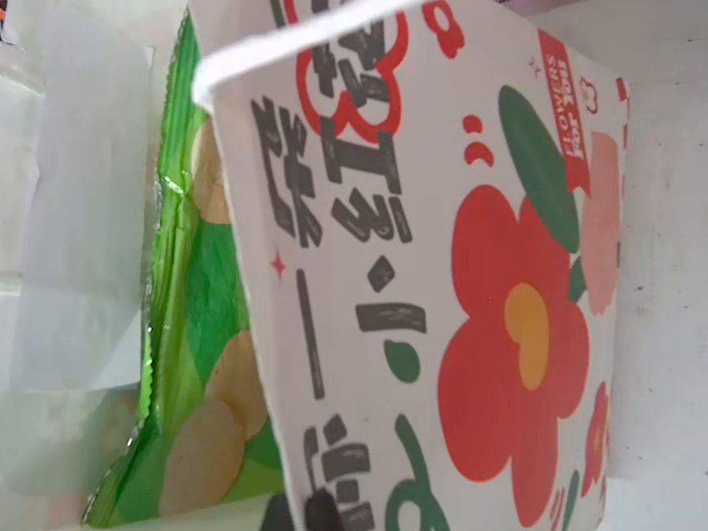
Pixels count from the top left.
Point (644,135) has a depth from the camera of 13.8 inches.
The paper bag near (462,223) lies at roughly 6.2 inches from the camera.
Point (345,187) and point (266,215) differ in depth, and the closer of them is point (266,215).
Depth-wise, point (547,215) exceeds point (379,466) by 3.4 inches.
